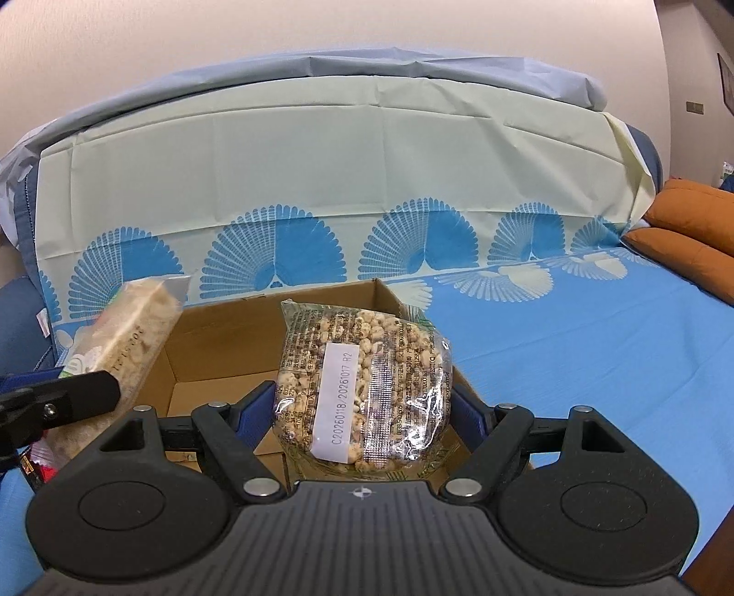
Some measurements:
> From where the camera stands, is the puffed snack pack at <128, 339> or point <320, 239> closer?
The puffed snack pack at <128, 339> is closer to the camera.
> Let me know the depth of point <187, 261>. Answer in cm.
Maybe 55.4 centimeters.
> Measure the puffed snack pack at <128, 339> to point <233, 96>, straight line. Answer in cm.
Roughly 57.0 centimeters.
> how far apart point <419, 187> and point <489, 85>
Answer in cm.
They're about 34.9 centimeters apart.
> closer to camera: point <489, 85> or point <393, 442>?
That would be point <393, 442>.
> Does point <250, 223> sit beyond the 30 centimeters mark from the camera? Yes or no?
yes
